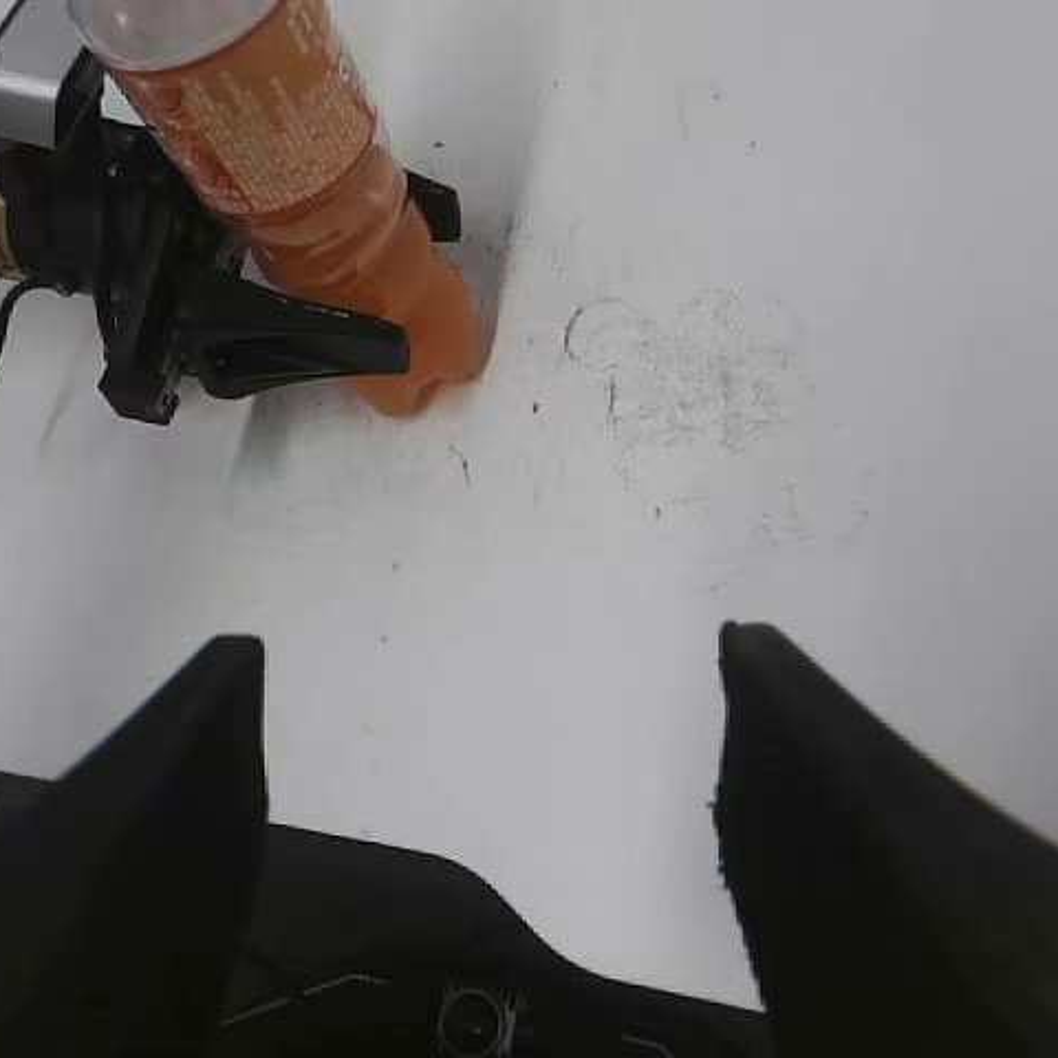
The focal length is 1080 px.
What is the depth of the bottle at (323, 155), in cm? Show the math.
Physical size ~ 5.0 cm
Edge pixels: (228, 219), (379, 119)
Size in the image = sqrt((379 - 228)**2 + (219 - 119)**2) = 181 px
Distance from the camera = focal length * physical size / size in the image = 1080 * 5.0 / 181 = 29.8 cm
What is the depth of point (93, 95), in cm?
31.9
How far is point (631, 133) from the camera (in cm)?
43.1
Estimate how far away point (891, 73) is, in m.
0.406
